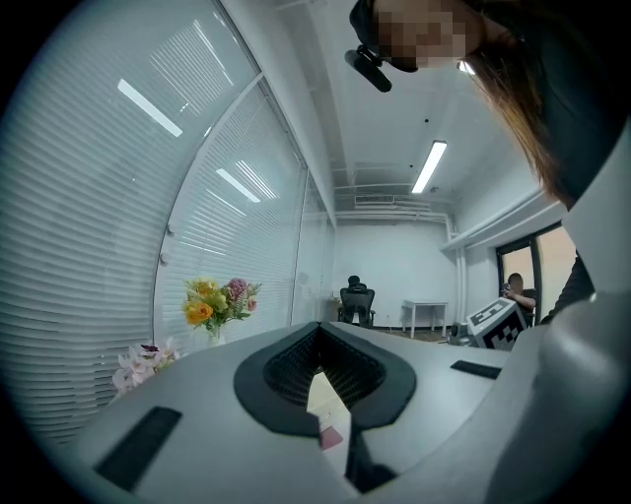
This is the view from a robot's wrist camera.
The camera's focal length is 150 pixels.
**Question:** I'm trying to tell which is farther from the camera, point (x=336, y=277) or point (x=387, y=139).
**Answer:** point (x=336, y=277)

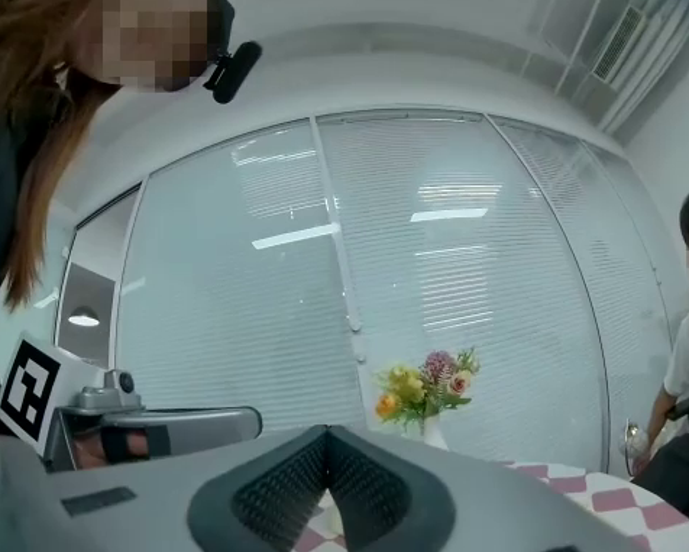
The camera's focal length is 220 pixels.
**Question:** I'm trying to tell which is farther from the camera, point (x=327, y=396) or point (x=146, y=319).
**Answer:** point (x=146, y=319)

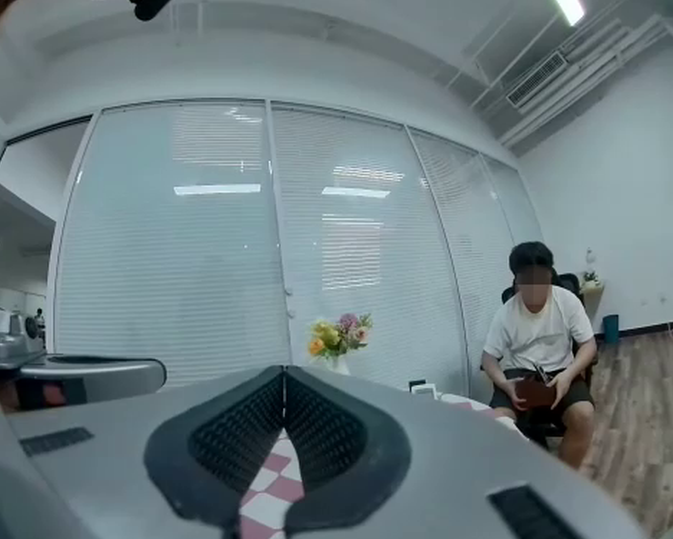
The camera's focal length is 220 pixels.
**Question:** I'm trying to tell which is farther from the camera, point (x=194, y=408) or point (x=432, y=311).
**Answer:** point (x=432, y=311)

